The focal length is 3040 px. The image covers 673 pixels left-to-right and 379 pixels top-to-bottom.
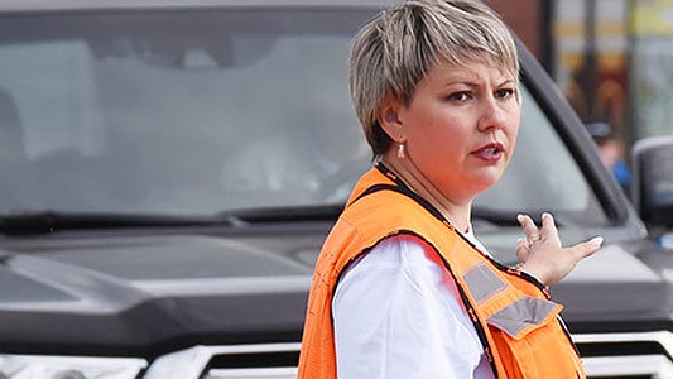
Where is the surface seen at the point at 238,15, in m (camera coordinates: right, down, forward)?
(-0.23, -0.40, 7.10)

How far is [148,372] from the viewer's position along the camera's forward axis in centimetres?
558

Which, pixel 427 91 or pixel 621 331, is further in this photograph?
pixel 621 331

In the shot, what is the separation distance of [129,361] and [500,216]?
1.46m

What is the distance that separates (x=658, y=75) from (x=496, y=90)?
37149mm

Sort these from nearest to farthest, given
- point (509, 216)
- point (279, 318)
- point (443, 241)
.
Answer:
point (443, 241), point (279, 318), point (509, 216)

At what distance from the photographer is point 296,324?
5632 mm

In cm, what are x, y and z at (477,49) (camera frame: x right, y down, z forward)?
(18, -17, 378)

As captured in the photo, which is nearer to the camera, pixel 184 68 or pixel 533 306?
pixel 533 306

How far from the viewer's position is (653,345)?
5806 mm

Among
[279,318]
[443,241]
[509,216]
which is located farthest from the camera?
[509,216]

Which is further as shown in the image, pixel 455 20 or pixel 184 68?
pixel 184 68

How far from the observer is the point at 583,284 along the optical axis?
587 centimetres

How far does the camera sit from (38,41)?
272 inches

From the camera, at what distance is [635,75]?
4105 centimetres

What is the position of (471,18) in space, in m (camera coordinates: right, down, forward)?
(0.17, -0.22, 3.83)

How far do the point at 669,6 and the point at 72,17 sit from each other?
33977 millimetres

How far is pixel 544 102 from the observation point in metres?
7.21

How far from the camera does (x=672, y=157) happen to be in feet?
23.7

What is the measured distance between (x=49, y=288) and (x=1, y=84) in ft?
3.45

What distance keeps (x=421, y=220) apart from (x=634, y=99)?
123 feet

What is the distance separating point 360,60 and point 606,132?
43.3 feet

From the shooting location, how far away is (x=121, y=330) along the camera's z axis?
18.5 feet
